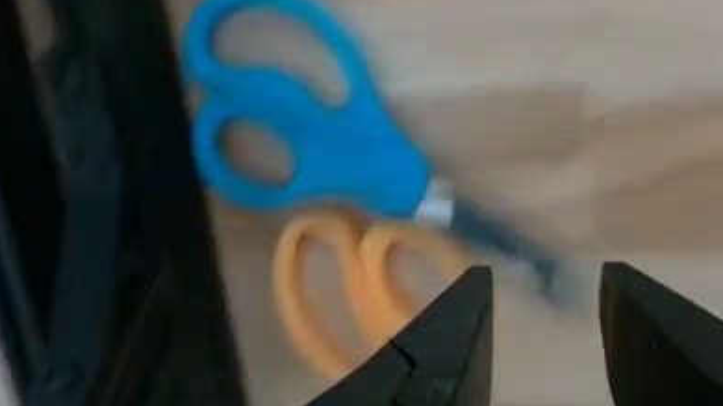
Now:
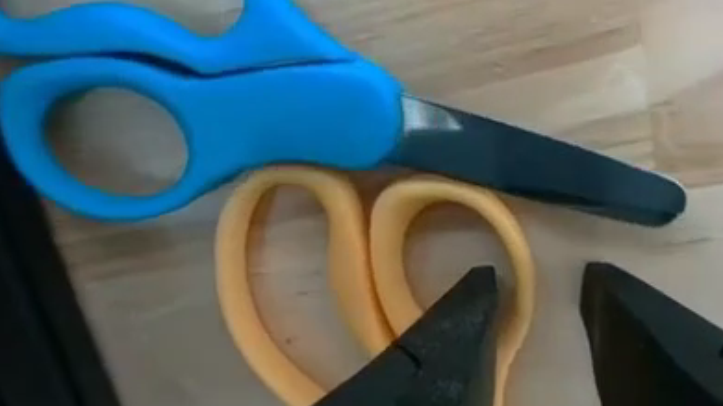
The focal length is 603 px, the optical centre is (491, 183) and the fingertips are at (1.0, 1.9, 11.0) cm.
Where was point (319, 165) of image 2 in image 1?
[365, 204]
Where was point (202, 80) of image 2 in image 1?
[316, 132]
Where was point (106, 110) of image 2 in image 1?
[256, 132]
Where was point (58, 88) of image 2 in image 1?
[234, 117]
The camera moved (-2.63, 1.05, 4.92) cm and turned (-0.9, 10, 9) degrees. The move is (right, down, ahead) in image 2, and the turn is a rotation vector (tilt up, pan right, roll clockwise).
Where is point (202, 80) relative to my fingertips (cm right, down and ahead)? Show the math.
Same point in image 1: (316, 132)
Lens distortion: small
Without the rotation = (316, 132) rotated by (0.9, -10, -9) degrees = (187, 157)
Shift in y = 157 - 80 = 77 px
Pixels from centre = 157 - 183 = -26 px
Depth = (focal length * move down - pixels from centre * move ahead) / shift = (603 * 1.05 - (-26) * 4.92) / 77 = (633.15 - (-127.92)) / 77 = 761.07 / 77 = 9.9 cm
Right of the camera = (x - centre x) * depth / focal length = (202 - 491) * 9.9 / 603 = -4.7 cm
Down from the camera = (y - centre y) * depth / focal length = (80 - 183) * 9.9 / 603 = -1.7 cm
Offset = (right, down, depth) - fingertips = (-4.7, -1.7, 9.9) - (1.0, 1.9, 11.0) = (-5.7, -3.6, -1.1) cm
Would closing now pinch that exact spot? no
